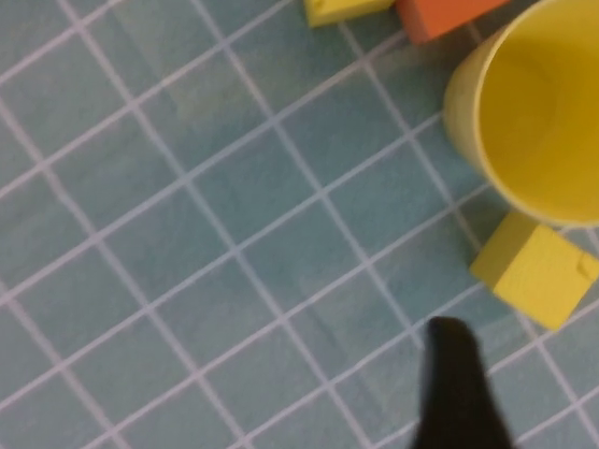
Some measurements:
From this photo, how wide is the yellow block at pixel column 533, row 270?
About 4.9 cm across.
If you measured straight from the yellow block at pixel column 533, row 270 to the yellow cup at pixel column 555, row 104 with a ruler, what would you get?
Best guess: 8.1 cm.
